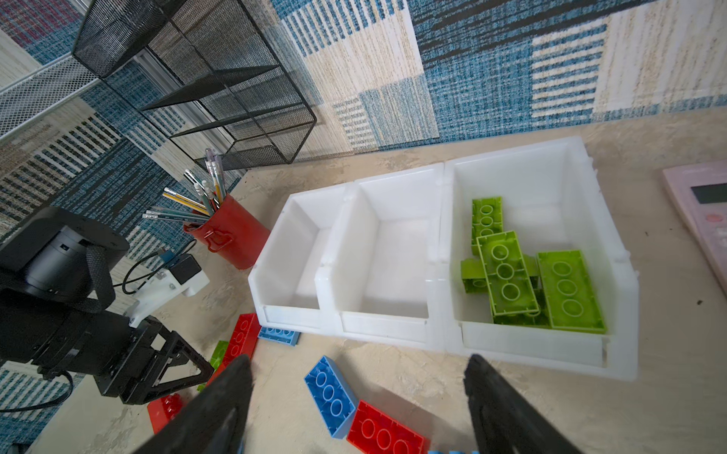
end-effector offset to the blue lego located at column 330, row 394: left by 1.1 inches, then down by 7.0 inches, then forward by 3.9 inches
